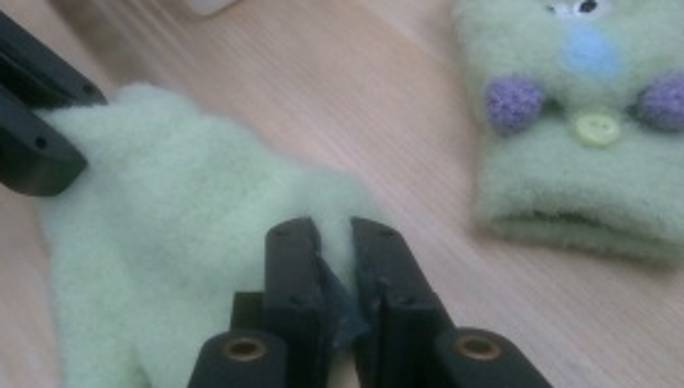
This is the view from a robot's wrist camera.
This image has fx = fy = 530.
distance camera to pixel 8,271 (centimetres) = 15.3
depth of pixel 106,310 (centimetres) = 10.6
true distance pixel 8,271 to pixel 660,308 (centimetres) = 18.5
depth to pixel 15,291 (centimetres) = 15.0
pixel 104,300 ↔ pixel 64,18 distance (centimetres) = 15.4
distance camera to pixel 219,251 (centimetres) = 9.9
